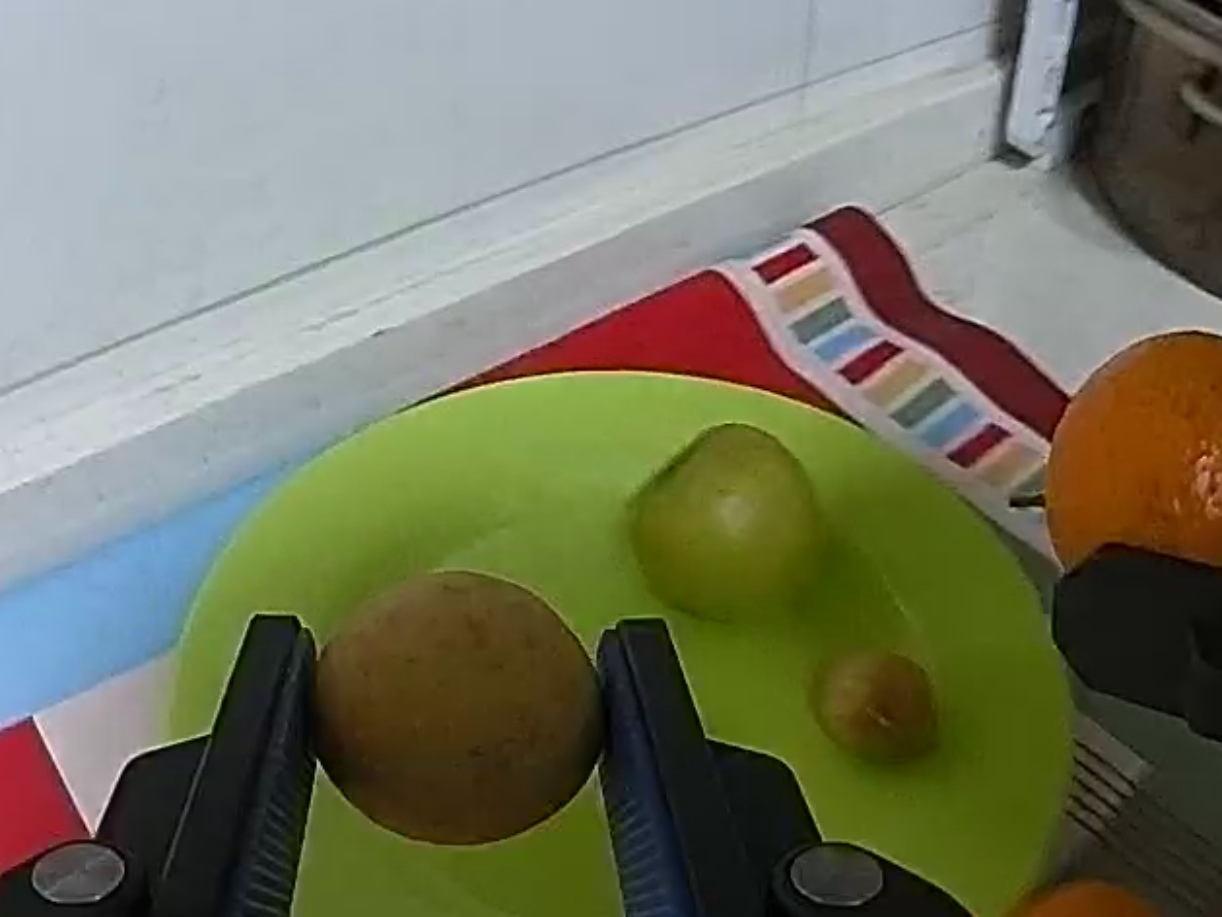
**Question:** Does the green apple near <731, 517> measure less than 20mm from side to side? Return JSON.
**Answer:** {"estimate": false}

**Question:** Which of these is closer to the viewer: the small brown fruit near <877, 702> or the brown round fruit near <463, 713>? Return JSON.
**Answer:** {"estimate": "brown round fruit"}

